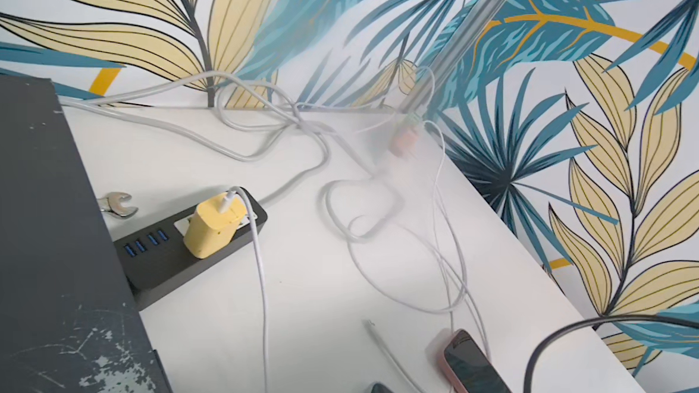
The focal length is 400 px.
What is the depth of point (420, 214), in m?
0.656
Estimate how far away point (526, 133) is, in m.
0.804
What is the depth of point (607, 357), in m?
0.692
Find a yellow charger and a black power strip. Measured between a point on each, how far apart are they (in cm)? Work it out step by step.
Yellow charger: pixel (217, 218), depth ≈ 33.0 cm
Black power strip: pixel (157, 263), depth ≈ 32.6 cm
Gap across the image ≈ 5.9 cm
Depth gap = 33.0 − 32.6 = 0.4 cm
Total distance = √(gap across the image² + depth gap²) = √(5.9² + 0.4²) = 5.9 cm
